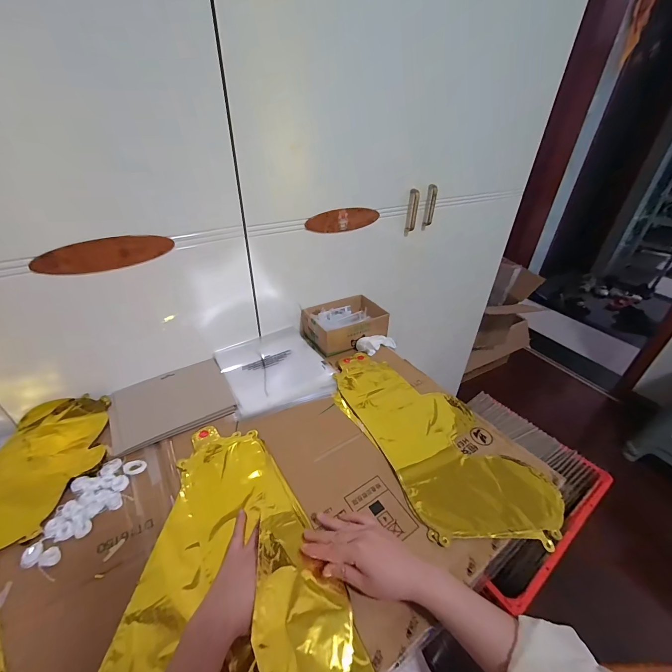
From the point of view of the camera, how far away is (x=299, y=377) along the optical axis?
35.18 inches

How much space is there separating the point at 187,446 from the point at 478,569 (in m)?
0.469

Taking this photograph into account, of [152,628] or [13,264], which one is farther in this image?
[13,264]

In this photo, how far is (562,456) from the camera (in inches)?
33.39

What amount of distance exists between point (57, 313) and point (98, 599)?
0.440 metres

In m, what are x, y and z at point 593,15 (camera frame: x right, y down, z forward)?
(1.235, -1.535, 1.504)

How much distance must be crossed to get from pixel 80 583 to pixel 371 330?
640mm

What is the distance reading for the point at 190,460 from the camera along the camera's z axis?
0.510 metres

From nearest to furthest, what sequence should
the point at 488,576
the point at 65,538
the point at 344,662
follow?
the point at 344,662, the point at 65,538, the point at 488,576

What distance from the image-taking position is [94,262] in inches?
19.94

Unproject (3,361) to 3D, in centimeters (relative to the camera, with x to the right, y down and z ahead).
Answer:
(-54.0, 4.1, 50.9)

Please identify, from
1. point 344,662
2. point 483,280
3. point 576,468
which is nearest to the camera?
point 344,662

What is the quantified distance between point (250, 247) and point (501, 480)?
0.626m

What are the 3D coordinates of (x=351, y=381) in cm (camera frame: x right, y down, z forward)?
(3.3, 9.7, 66.7)

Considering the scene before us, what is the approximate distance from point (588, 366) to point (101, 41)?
9.220 ft

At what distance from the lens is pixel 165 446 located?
53.2 centimetres

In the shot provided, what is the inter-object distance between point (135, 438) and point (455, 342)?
1315mm

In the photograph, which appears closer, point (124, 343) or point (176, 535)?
point (176, 535)

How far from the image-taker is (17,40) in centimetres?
45.2

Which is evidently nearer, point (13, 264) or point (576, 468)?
point (13, 264)

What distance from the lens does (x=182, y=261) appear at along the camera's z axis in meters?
0.645

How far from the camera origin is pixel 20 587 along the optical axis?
0.370 m

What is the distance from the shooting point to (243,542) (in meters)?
0.413
